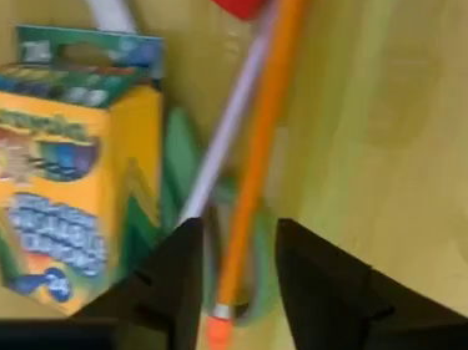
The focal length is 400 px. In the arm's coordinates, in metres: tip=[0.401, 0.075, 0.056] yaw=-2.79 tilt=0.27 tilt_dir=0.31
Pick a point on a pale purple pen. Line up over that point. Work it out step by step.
Pale purple pen: at (227, 125)
Going straight down, the gripper lands at: (275, 148)
Gap right in the picture ≈ -0.019 m
Gap up in the picture ≈ 0.011 m
Picture right, in the arm's axes = (cos(yaw), sin(yaw)) = (cos(-2.79), sin(-2.79)) = (-0.939, -0.344)
Picture up, in the arm's axes = (-sin(yaw), cos(yaw)) = (0.344, -0.939)
Move = gap right * picture right + gap up * picture up = -0.019 * (-0.939, -0.344) + 0.011 * (0.344, -0.939) = (0.022, -0.004) m
New position = tip + move = (0.401, 0.075) + (0.022, -0.004) = (0.423, 0.071) m
Length of the move = sqrt(0.022^2 + (-0.004)^2) = 0.022 m
Lined up before moving (within 0.02 m)? 0.022 >= 0.02, so no
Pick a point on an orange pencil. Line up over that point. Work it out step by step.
Orange pencil: at (265, 125)
Going straight down, the gripper lands at: (275, 148)
Gap right in the picture ≈ -0.003 m
Gap up in the picture ≈ 0.014 m
Picture right, in the arm's axes = (cos(yaw), sin(yaw)) = (cos(-2.79), sin(-2.79)) = (-0.939, -0.344)
Picture up, in the arm's axes = (-sin(yaw), cos(yaw)) = (0.344, -0.939)
Move = gap right * picture right + gap up * picture up = -0.003 * (-0.939, -0.344) + 0.014 * (0.344, -0.939) = (0.008, -0.012) m
New position = tip + move = (0.401, 0.075) + (0.008, -0.012) = (0.409, 0.063) m
Length of the move = sqrt(0.008^2 + (-0.012)^2) = 0.014 m
Lined up before moving (within 0.02 m)? 0.014 < 0.02, so yes
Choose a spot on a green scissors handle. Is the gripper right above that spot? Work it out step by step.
Green scissors handle: at (177, 175)
Going straight down, the gripper lands at: (275, 148)
Gap right in the picture ≈ -0.041 m
Gap up in the picture ≈ -0.012 m
Picture right, in the arm's axes = (cos(yaw), sin(yaw)) = (cos(-2.79), sin(-2.79)) = (-0.939, -0.344)
Picture up, in the arm's axes = (-sin(yaw), cos(yaw)) = (0.344, -0.939)
Move = gap right * picture right + gap up * picture up = -0.041 * (-0.939, -0.344) + (-0.012) * (0.344, -0.939) = (0.034, 0.025) m
New position = tip + move = (0.401, 0.075) + (0.034, 0.025) = (0.435, 0.100) m
Length of the move = sqrt(0.034^2 + 0.025^2) = 0.042 m
Lined up (within 0.02 m)? 0.042 >= 0.02, so no
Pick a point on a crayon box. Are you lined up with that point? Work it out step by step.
Crayon box: at (59, 175)
Going straight down, the gripper lands at: (275, 148)
Gap right in the picture ≈ -0.081 m
Gap up in the picture ≈ -0.005 m
Picture right, in the arm's axes = (cos(yaw), sin(yaw)) = (cos(-2.79), sin(-2.79)) = (-0.939, -0.344)
Picture up, in the arm's axes = (-sin(yaw), cos(yaw)) = (0.344, -0.939)
Move = gap right * picture right + gap up * picture up = -0.081 * (-0.939, -0.344) + (-0.005) * (0.344, -0.939) = (0.074, 0.033) m
New position = tip + move = (0.401, 0.075) + (0.074, 0.033) = (0.475, 0.108) m
Length of the move = sqrt(0.074^2 + 0.033^2) = 0.081 m
Lined up (within 0.02 m)? 0.081 >= 0.02, so no
